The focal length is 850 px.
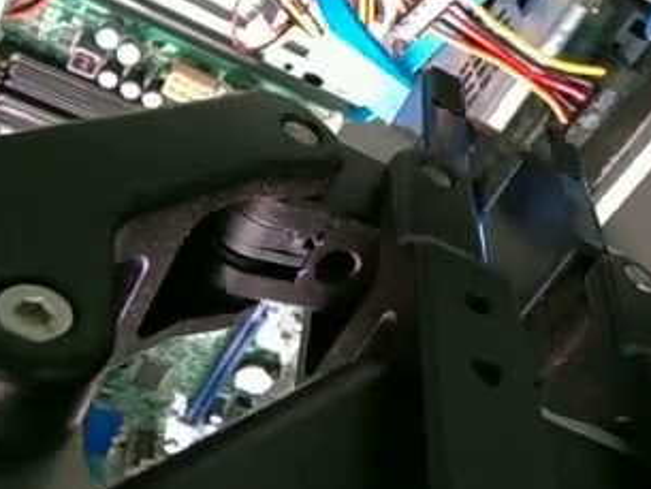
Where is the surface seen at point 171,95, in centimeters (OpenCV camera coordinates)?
(-6.0, -6.0, 34.3)

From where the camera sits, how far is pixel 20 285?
0.244 feet

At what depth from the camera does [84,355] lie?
0.232 ft

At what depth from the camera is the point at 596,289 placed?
0.395ft

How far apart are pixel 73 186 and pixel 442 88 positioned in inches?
3.45

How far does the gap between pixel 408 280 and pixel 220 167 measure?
0.025m

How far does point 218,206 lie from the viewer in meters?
0.100

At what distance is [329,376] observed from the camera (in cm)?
8.6

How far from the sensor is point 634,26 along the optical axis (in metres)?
0.193

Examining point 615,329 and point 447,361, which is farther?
point 615,329

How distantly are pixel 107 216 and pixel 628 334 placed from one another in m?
0.069

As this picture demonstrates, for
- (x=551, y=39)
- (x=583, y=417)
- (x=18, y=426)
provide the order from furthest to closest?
1. (x=551, y=39)
2. (x=583, y=417)
3. (x=18, y=426)

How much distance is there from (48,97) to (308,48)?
0.106 meters

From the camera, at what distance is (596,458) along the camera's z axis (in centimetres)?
8.9

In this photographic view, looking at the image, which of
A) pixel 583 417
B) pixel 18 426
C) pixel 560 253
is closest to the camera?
pixel 18 426

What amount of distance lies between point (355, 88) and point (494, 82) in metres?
0.141

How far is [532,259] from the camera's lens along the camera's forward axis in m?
0.134

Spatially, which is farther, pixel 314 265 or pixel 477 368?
pixel 314 265

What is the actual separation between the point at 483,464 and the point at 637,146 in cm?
16.4

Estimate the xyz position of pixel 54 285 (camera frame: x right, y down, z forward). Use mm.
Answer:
(-23, 3, 75)

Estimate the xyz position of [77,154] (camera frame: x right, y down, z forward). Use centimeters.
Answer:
(-2.5, -0.9, 9.1)

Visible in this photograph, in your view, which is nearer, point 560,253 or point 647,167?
point 560,253

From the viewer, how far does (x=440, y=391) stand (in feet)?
0.258
